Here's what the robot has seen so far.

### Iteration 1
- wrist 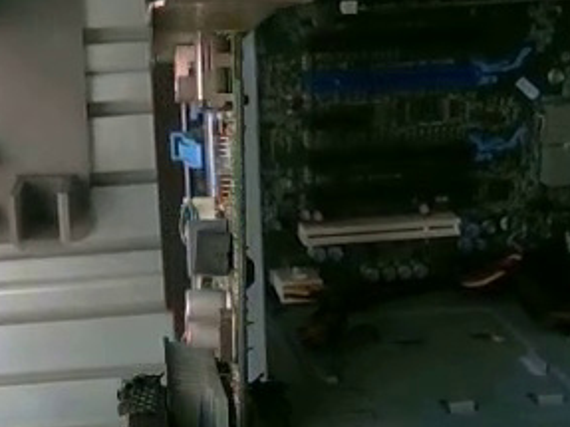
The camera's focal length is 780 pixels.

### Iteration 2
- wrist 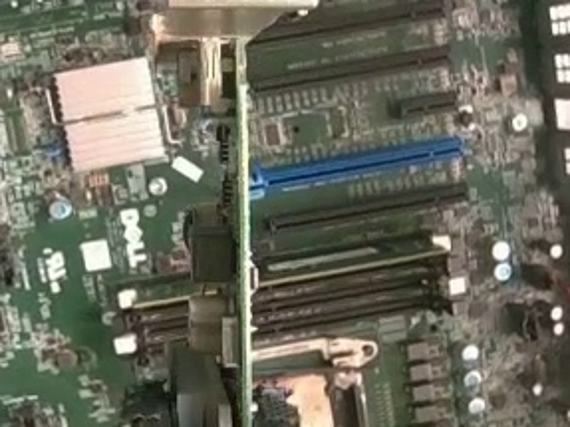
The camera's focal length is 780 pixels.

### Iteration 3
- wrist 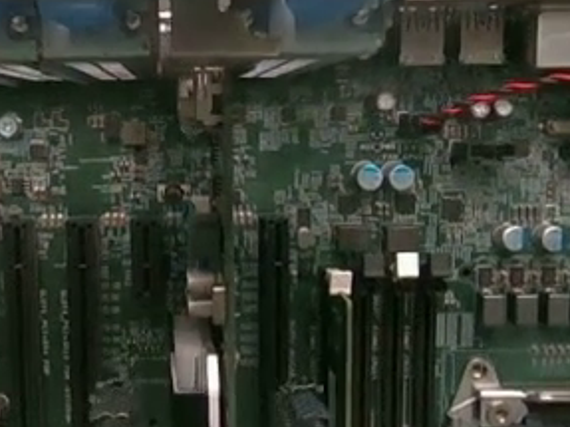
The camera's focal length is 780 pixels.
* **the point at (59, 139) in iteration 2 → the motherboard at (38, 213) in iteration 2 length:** 35 millimetres
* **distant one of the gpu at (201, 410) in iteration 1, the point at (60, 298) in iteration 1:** The point at (60, 298) in iteration 1
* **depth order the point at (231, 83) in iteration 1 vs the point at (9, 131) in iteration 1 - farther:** The point at (9, 131) in iteration 1
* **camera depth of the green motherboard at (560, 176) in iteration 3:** 266 millimetres
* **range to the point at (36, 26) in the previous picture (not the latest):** 326 millimetres
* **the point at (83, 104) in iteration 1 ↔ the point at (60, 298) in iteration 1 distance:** 115 millimetres
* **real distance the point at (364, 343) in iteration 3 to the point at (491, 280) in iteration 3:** 46 millimetres
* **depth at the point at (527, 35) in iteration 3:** 240 millimetres
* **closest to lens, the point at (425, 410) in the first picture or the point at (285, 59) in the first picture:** The point at (425, 410) in the first picture
